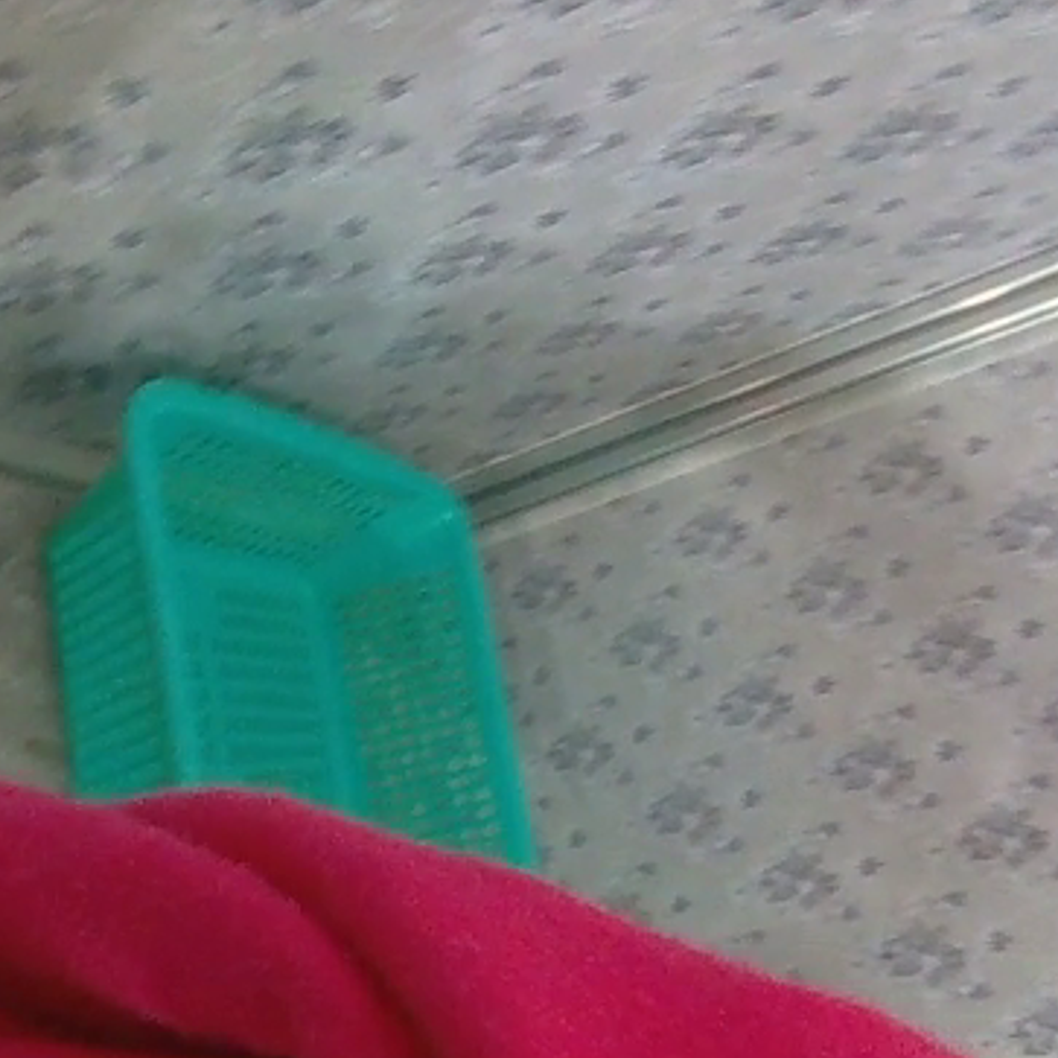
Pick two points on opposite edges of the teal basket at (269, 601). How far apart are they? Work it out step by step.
Real size ≈ 24.6 cm
Opposite edges: (54, 576), (494, 647)
Size in pixels = √((494 − 54)² + (647 − 576)²) = 446 px
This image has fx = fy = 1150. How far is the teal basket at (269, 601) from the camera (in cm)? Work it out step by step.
Distance = focal length × real size / size in pixels = 1150 × 24.6 / 446 = 63.4 cm
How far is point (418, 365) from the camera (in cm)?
61.2
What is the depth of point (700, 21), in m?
0.400
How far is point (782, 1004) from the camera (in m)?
0.083
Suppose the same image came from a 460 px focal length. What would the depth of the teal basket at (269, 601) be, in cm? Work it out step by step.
Distance = focal length × real size / size in pixels = 460 × 24.6 / 446 = 25.4 cm
